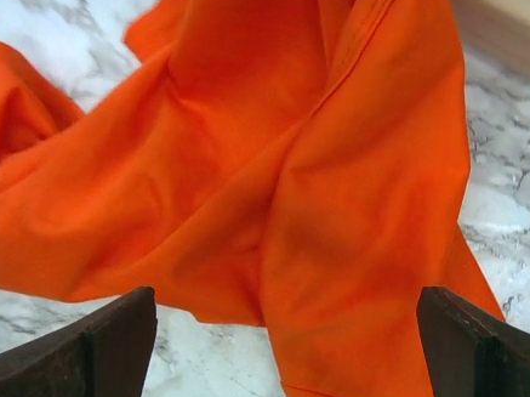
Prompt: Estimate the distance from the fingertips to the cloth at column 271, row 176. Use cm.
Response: 9.6 cm

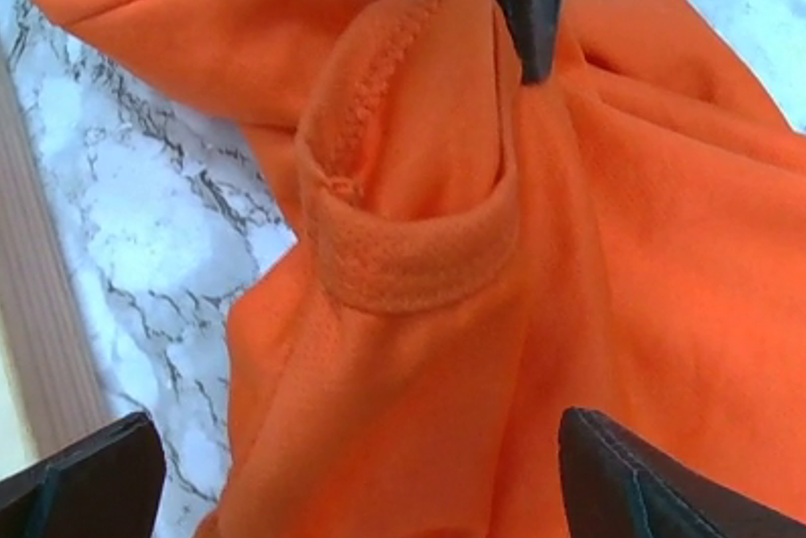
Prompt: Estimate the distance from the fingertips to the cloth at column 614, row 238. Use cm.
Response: 9.5 cm

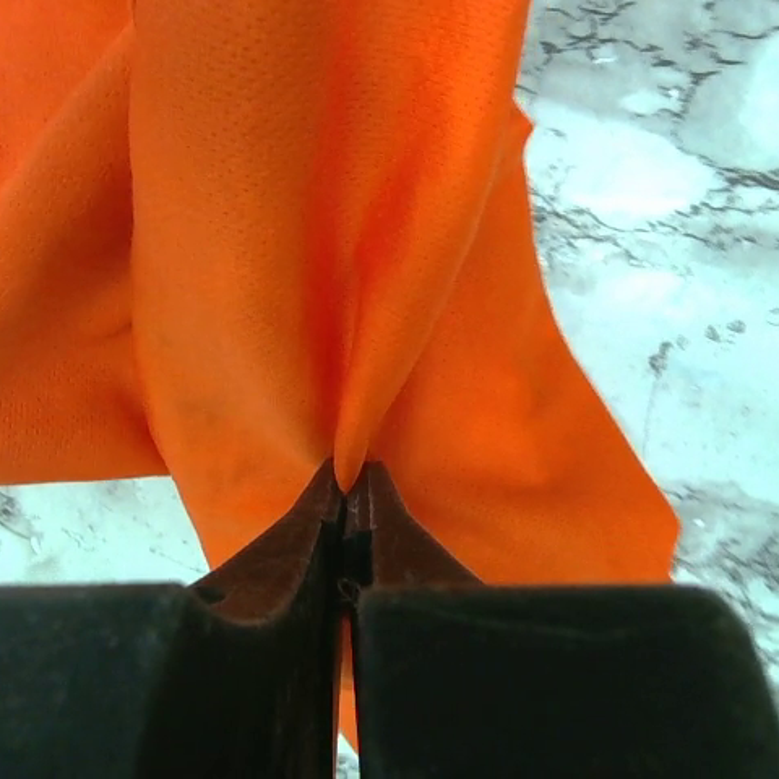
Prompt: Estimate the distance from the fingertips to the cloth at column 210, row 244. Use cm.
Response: 6.0 cm

